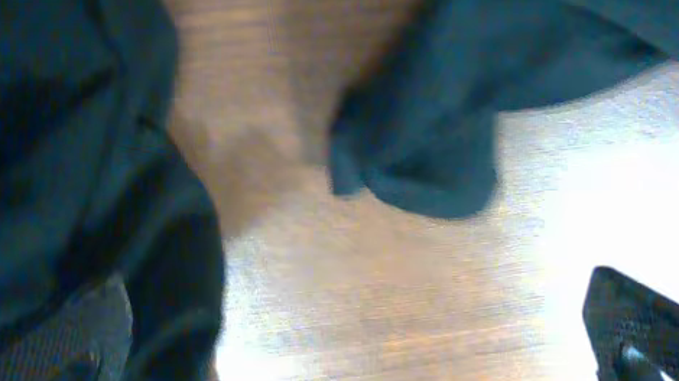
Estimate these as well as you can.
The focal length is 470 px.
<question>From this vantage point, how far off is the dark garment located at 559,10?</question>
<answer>17.7cm.</answer>
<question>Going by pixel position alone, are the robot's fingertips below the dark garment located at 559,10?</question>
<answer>Yes.</answer>
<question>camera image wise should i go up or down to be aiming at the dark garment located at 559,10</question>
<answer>Up.</answer>
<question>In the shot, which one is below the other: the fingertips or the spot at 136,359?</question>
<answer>The spot at 136,359.</answer>
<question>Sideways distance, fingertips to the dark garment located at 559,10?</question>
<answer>Right: 7.6cm.</answer>
